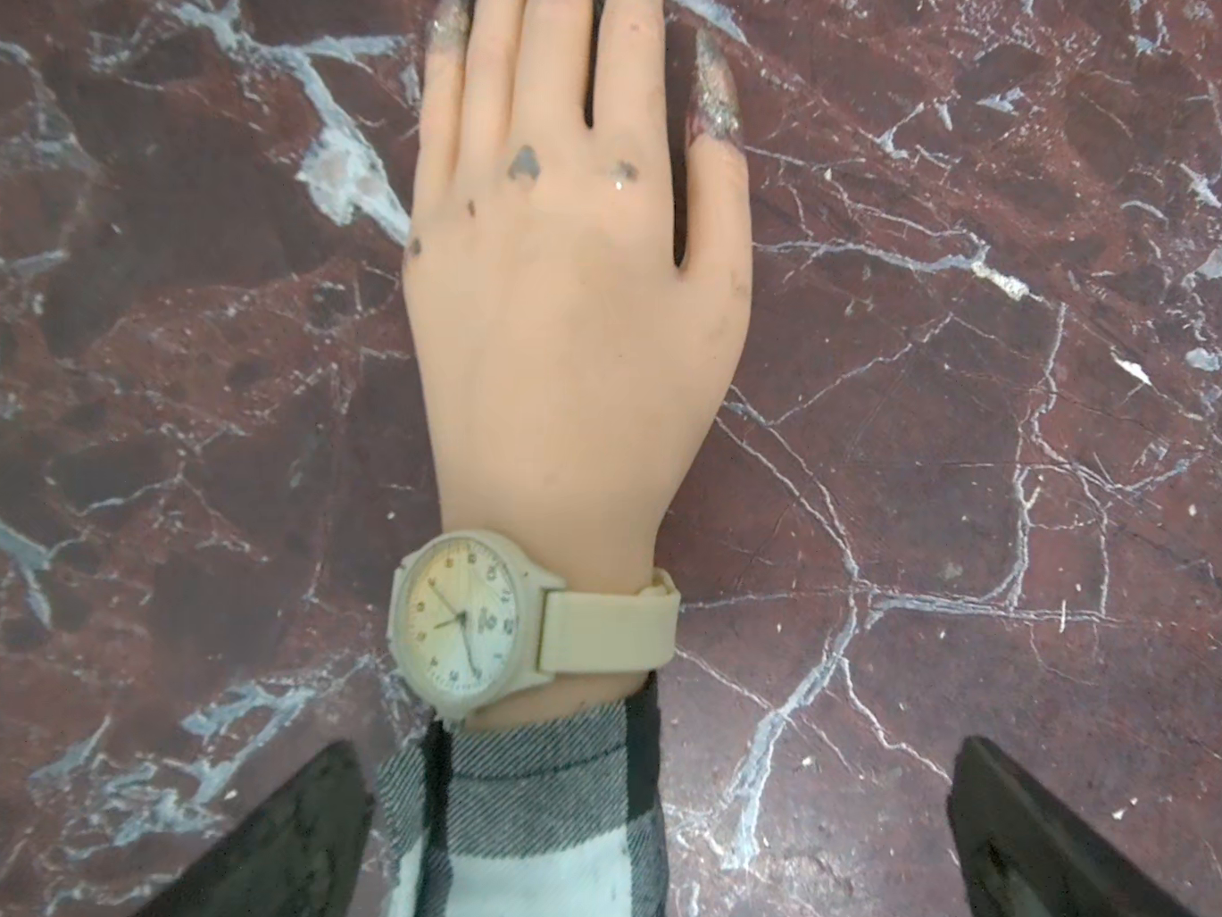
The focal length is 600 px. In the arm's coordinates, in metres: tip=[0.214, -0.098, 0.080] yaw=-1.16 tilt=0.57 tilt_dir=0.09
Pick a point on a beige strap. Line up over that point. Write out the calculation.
Beige strap: at (601, 633)
Where the gripper would land: (626, 699)
Offset right in the image ≈ -0.006 m
Offset up in the image ≈ 0.014 m
Image right, in the arm's axes = (cos(yaw), sin(yaw)) = (cos(-1.16), sin(-1.16)) = (0.399, -0.917)
Image up, in the arm's axes = (-sin(yaw), cos(yaw)) = (0.917, 0.399)
Move = offset right * image right + offset up * image up = -0.006 * (0.399, -0.917) + 0.014 * (0.917, 0.399) = (0.010, 0.011) m
New position = tip + move = (0.214, -0.098) + (0.010, 0.011) = (0.224, -0.087) m
Length of the move = sqrt(0.010^2 + 0.011^2) = 0.015 m
Lined up before the move (within 0.02 m)? 0.015 < 0.02, so yes
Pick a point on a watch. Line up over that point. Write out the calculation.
Watch: at (494, 625)
Where the gripper would land: (626, 699)
Offset right in the image ≈ -0.026 m
Offset up in the image ≈ 0.017 m
Image right, in the arm's axes = (cos(yaw), sin(yaw)) = (cos(-1.16), sin(-1.16)) = (0.399, -0.917)
Image up, in the arm's axes = (-sin(yaw), cos(yaw)) = (0.917, 0.399)
Move = offset right * image right + offset up * image up = -0.026 * (0.399, -0.917) + 0.017 * (0.917, 0.399) = (0.005, 0.031) m
New position = tip + move = (0.214, -0.098) + (0.005, 0.031) = (0.219, -0.067) m
Length of the move = sqrt(0.005^2 + 0.031^2) = 0.031 m
Lined up before the move (within 0.02 m)? 0.031 >= 0.02, so no
